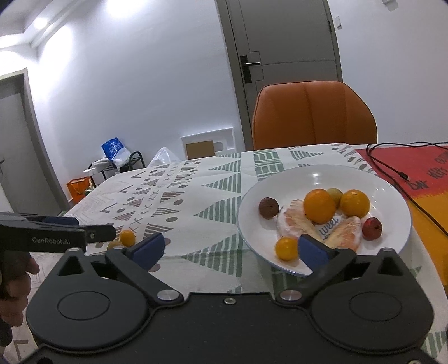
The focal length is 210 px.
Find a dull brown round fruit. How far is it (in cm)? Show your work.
Pixel: (268, 207)
Opposite edges: (260, 216), (276, 200)
Span in pixels = sqrt((276 - 260)**2 + (216 - 200)**2) = 23 px
Actual span ~ 2.7 cm
Distance = focal length * actual span / span in pixels = 210 * 2.7 / 23 = 24.7 cm
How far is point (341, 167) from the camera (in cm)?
28.2
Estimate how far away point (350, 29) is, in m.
0.95
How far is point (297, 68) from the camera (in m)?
1.40
